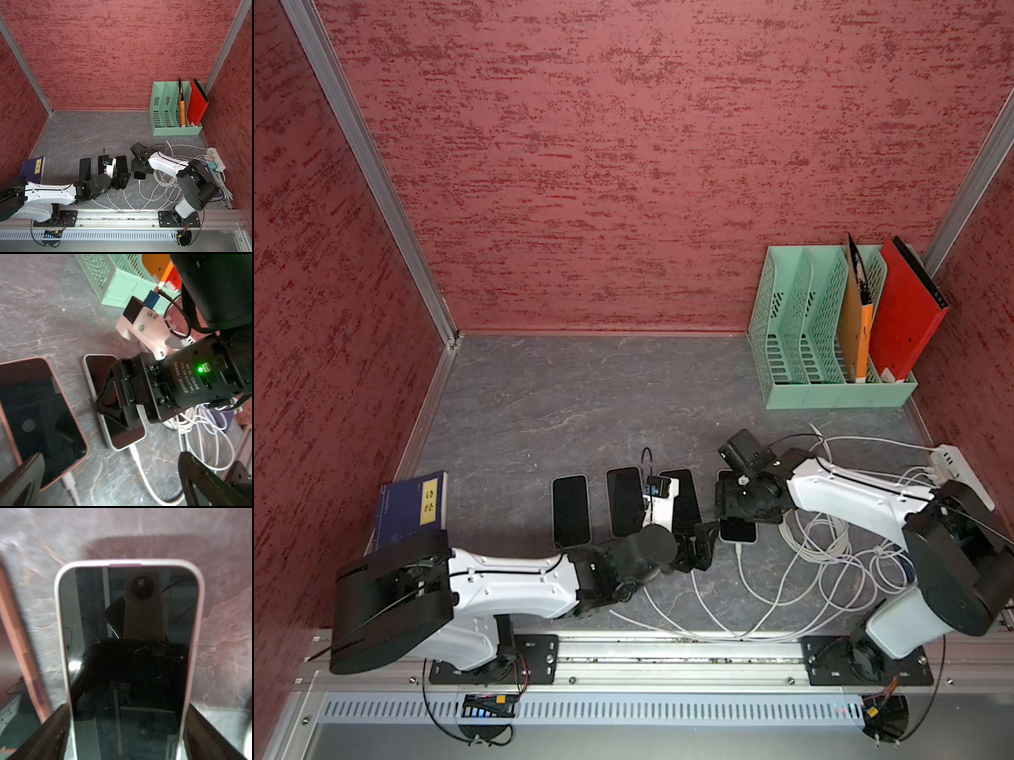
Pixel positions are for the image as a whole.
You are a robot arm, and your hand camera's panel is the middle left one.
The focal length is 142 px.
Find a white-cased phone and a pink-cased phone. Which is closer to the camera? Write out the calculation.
White-cased phone: at (126, 439), depth: about 22.4 cm
Pink-cased phone: at (38, 415), depth: about 17.8 cm
Depths: 17.8 < 22.4
Answer: pink-cased phone
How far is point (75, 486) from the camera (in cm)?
16.8
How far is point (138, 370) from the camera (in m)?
0.152
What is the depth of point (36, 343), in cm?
23.4
